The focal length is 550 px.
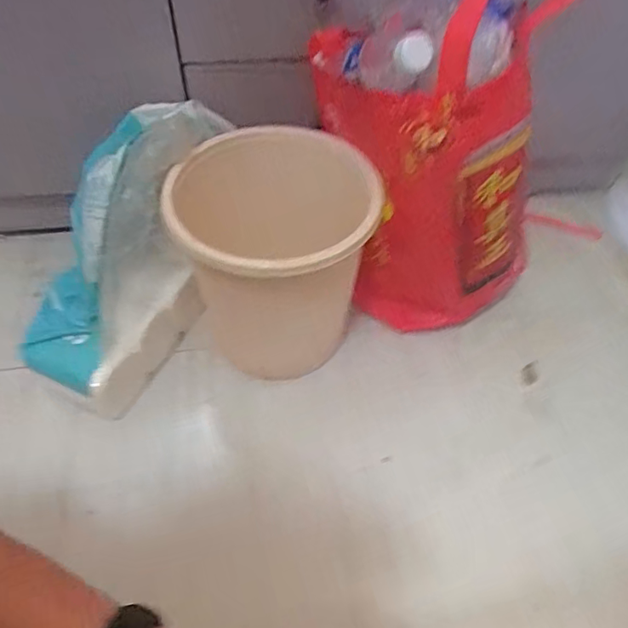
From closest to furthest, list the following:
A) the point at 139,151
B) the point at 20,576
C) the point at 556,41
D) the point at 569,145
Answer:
the point at 20,576, the point at 139,151, the point at 556,41, the point at 569,145

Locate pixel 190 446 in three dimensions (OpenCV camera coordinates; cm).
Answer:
(-15.6, 16.7, 69.0)

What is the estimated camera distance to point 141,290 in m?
0.69

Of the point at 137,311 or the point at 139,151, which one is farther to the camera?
the point at 137,311

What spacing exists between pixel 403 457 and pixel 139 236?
41.9 centimetres

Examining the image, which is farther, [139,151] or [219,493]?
[219,493]

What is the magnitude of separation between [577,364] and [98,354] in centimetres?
63.1

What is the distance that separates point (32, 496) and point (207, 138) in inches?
18.21

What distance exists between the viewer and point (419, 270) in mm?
695

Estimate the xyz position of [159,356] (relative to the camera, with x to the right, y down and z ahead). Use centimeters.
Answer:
(-20.1, 5.6, 71.2)

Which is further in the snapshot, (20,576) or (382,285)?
(382,285)

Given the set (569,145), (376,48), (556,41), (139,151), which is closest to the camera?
(376,48)

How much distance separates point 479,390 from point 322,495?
249 millimetres

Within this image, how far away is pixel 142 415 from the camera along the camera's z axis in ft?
2.27

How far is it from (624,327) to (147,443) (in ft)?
2.23

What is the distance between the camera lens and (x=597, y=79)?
32.31 inches

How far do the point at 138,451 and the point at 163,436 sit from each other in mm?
34

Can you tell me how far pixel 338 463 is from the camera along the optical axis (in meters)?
0.68

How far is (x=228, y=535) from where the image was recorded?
2.138ft

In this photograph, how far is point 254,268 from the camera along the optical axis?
0.53 metres

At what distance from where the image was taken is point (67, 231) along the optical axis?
0.82 metres

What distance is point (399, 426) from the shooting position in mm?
696

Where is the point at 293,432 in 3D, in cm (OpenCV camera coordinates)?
(-2.7, 15.3, 70.3)
